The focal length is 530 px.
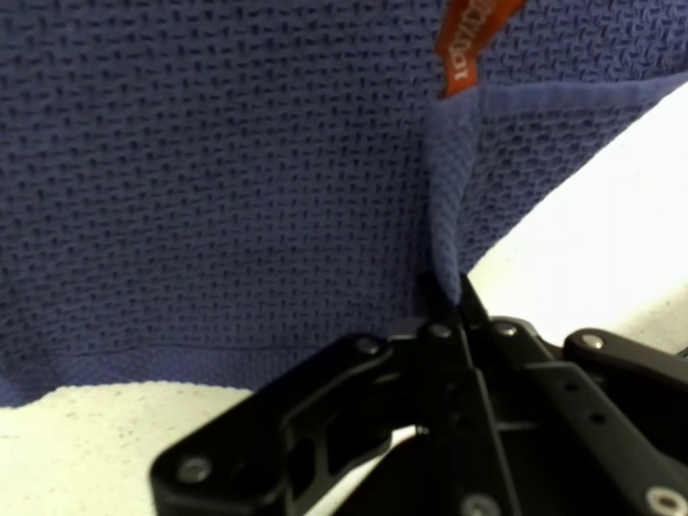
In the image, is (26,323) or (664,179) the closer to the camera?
(26,323)

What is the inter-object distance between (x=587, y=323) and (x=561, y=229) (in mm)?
70

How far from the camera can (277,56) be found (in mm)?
128

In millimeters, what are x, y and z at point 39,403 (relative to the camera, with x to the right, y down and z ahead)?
(-112, 54, 195)

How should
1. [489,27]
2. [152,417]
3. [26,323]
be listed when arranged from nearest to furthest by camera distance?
[489,27]
[26,323]
[152,417]

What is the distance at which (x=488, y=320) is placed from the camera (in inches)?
5.26

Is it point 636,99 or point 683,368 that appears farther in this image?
point 636,99

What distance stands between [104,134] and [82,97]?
0.034 feet

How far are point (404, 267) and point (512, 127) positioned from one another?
0.175ft

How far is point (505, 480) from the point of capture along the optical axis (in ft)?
0.24

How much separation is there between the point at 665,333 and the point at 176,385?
0.851 ft

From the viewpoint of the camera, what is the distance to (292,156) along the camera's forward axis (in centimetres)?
14.7

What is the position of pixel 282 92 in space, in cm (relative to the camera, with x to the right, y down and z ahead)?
(-1.6, -4.2, 13.5)

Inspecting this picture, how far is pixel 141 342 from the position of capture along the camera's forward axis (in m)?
0.18

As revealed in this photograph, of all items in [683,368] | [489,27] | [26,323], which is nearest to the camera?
[683,368]

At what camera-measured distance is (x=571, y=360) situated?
0.12 metres

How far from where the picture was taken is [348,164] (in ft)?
0.49

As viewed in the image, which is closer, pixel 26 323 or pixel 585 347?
pixel 585 347

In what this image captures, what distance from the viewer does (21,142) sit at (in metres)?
0.13

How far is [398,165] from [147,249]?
0.256 ft

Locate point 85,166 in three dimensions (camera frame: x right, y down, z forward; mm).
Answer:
(-67, -24, 137)

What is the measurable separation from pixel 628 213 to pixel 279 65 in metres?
0.17

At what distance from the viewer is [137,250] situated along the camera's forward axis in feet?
0.51
